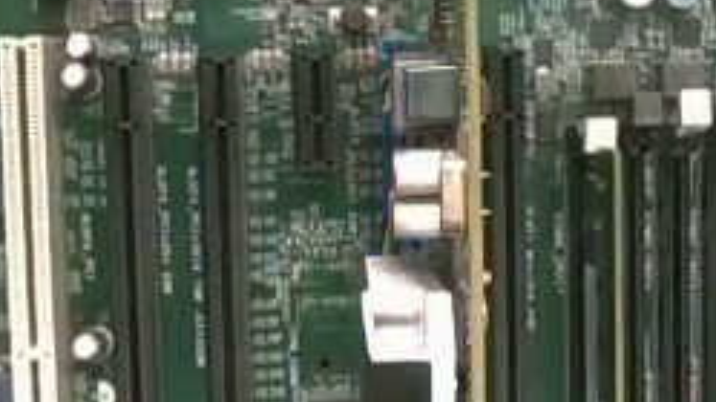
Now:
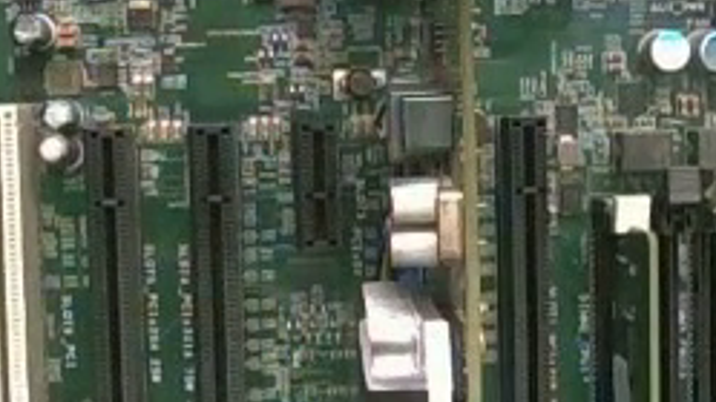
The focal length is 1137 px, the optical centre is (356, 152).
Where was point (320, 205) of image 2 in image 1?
[317, 128]
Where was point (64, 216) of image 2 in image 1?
[83, 141]
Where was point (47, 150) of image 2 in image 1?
[69, 78]
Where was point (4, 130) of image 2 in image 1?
[30, 60]
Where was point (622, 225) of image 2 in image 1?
[591, 145]
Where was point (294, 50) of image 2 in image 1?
out of view
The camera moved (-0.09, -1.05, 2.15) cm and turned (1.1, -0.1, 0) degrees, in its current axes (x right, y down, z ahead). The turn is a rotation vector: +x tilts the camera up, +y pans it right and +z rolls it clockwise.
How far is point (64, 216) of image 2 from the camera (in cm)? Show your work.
In image 1: (83, 141)
Lens distortion: small
With the camera's turn undone = (83, 141) rotated by (-1.1, 0.1, 0) degrees = (85, 163)
Parallax in y = 163 - 216 = -53 px
Pixels from centre = 163 - 152 = 11 px
Depth = (focal length * move down - pixels from centre * move ahead) / parallax = (1137 * (-1.05) - 11 * 2.15) / (-53) = (-1193.85 - 23.65) / (-53) = -1217.5 / (-53) = 23.0 cm
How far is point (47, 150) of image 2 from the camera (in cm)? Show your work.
In image 1: (69, 78)
Lens distortion: small
With the camera's turn undone = (69, 78) rotated by (-1.1, 0.1, 0) degrees = (71, 100)
Parallax in y = 100 - 150 = -50 px
Pixels from centre = 100 - 152 = -52 px
Depth = (focal length * move down - pixels from centre * move ahead) / parallax = (1137 * (-1.05) - (-52) * 2.15) / (-50) = (-1193.85 - (-111.8)) / (-50) = -1082.05 / (-50) = 21.6 cm
